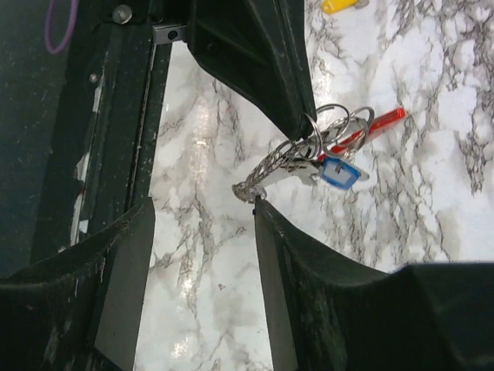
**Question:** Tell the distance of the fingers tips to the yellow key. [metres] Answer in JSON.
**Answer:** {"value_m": 0.403}

